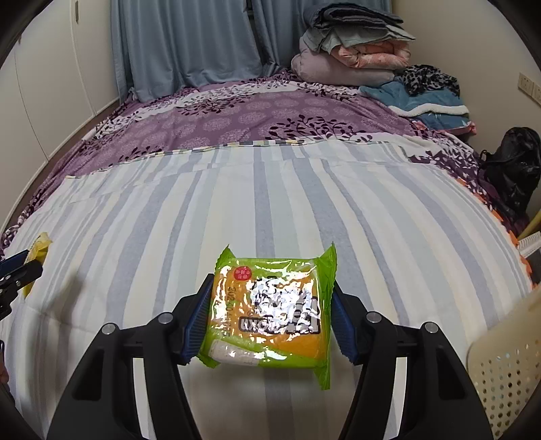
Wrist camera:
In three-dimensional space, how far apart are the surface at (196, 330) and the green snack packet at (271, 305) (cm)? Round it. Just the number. 4
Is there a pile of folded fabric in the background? Yes, there is a pile of folded fabric at the back of the bed.
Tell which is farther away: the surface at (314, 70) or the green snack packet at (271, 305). surface at (314, 70)
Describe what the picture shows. A black gripper is positioned at a shiny green and orange packet over a bed with a striped sheet, with patterned purple fabric, folded cloths and curtains behind it.
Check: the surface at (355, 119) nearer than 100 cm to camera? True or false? true
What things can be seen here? snack packets, gripper fingers, bed, striped sheet, purple patterned cloth, folded fabrics, curtains, black bag, perforated bin
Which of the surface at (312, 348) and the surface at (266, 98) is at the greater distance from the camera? surface at (266, 98)
